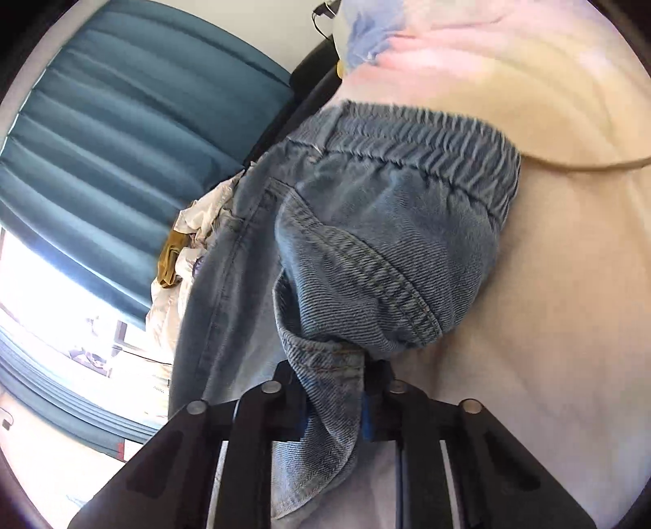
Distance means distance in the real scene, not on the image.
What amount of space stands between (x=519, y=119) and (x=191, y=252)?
886mm

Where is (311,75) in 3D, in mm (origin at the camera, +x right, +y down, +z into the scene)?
(-100, -1030, 990)

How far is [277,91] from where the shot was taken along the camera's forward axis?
117.0 cm

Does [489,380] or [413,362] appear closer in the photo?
[489,380]

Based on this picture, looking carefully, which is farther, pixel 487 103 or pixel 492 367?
pixel 487 103

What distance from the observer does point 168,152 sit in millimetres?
959

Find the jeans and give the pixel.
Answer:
(379, 261)

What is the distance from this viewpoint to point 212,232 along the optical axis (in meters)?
0.80

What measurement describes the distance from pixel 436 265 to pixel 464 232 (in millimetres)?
26

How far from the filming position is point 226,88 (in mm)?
1006

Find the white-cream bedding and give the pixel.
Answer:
(570, 326)

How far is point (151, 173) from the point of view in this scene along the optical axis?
37.25 inches

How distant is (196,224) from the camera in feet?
2.64

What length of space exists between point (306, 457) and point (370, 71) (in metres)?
0.50

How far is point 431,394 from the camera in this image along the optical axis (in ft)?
0.39

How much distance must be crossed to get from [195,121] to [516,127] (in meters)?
1.39

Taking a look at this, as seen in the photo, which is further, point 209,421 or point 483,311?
point 483,311

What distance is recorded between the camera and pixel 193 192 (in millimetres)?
1101

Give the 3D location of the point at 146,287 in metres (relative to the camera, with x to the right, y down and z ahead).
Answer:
(-0.995, 0.073, 1.076)
